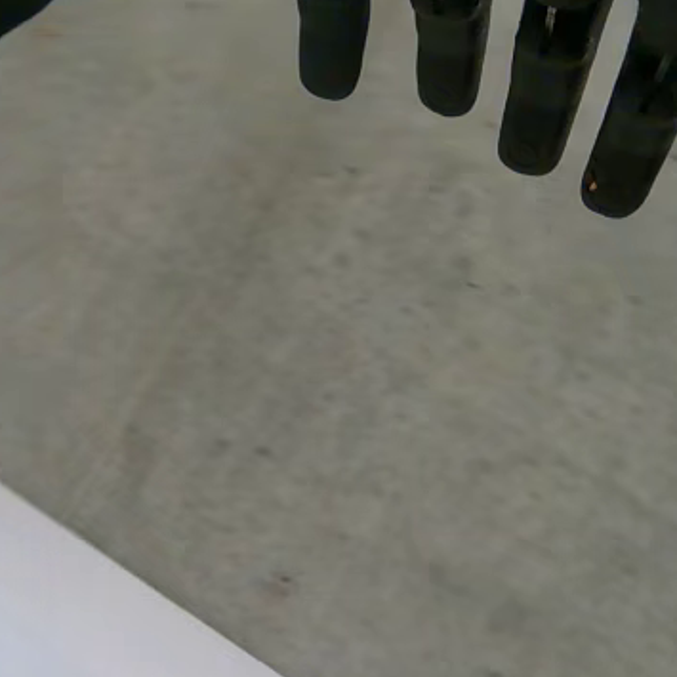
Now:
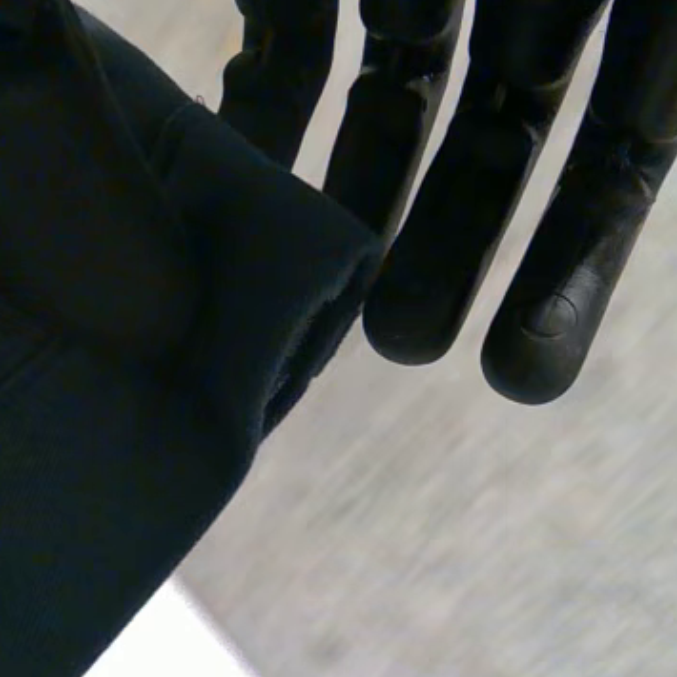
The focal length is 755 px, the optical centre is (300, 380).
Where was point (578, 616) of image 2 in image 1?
[493, 490]
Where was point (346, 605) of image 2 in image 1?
[286, 539]
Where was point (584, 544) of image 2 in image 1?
[483, 425]
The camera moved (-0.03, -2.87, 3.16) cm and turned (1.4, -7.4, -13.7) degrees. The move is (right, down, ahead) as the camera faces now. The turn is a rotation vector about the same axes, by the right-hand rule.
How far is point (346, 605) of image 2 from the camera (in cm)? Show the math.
Same point in image 1: (286, 539)
Lens distortion: small
Corrected for the turn = (286, 539) rotated by (-1.4, 7.4, 13.7) degrees = (343, 562)
Parallax in y = 562 - 605 = -43 px
Pixels from centre = 562 - 380 = 182 px
Depth = (focal length × move down - pixels from centre × move ahead) / parallax = (755 × (-2.87) - 182 × 3.16) / (-43) = (-2166.85 - 575.12) / (-43) = -2741.97 / (-43) = 63.8 cm
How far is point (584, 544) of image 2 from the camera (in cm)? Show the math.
Same point in image 1: (483, 425)
Lens distortion: small
Corrected for the turn = (483, 425) rotated by (-1.4, 7.4, 13.7) degrees = (571, 501)
Parallax in y = 501 - 544 = -43 px
Pixels from centre = 501 - 380 = 121 px
Depth = (focal length × move down - pixels from centre × move ahead) / parallax = (755 × (-2.87) - 121 × 3.16) / (-43) = (-2166.85 - 382.36) / (-43) = -2549.21 / (-43) = 59.3 cm
